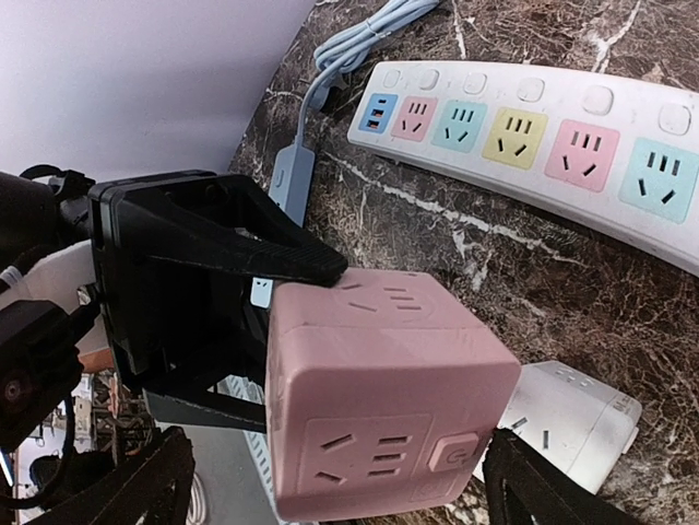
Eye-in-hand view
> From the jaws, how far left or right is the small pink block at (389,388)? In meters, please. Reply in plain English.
The side-to-side move that centers the gripper on the small pink block at (389,388) is 0.010 m to the right.
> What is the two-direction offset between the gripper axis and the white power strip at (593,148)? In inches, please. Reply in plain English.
The sideways and vertical offset from the gripper's axis to the white power strip at (593,148) is 4.8 in to the right and 2.9 in up.
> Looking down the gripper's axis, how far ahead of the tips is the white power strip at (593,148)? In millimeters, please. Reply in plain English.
The axial distance from the jaws to the white power strip at (593,148) is 94 mm.
